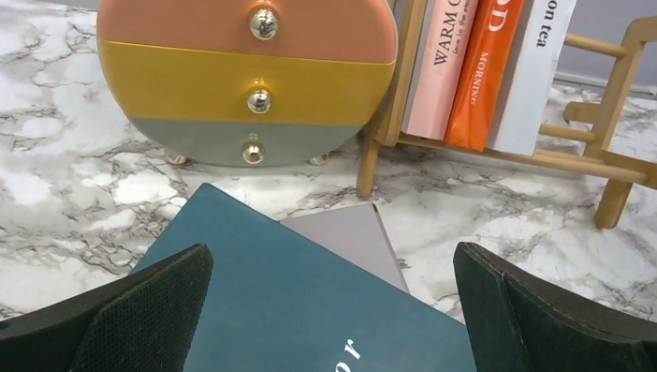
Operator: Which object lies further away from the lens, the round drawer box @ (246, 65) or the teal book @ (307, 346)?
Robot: The round drawer box
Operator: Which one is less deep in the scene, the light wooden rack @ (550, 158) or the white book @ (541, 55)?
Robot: The white book
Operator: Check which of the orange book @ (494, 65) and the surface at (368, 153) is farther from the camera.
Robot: The surface at (368, 153)
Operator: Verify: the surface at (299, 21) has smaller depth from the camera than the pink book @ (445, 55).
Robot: Yes
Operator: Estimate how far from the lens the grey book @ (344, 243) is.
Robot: Approx. 316 mm
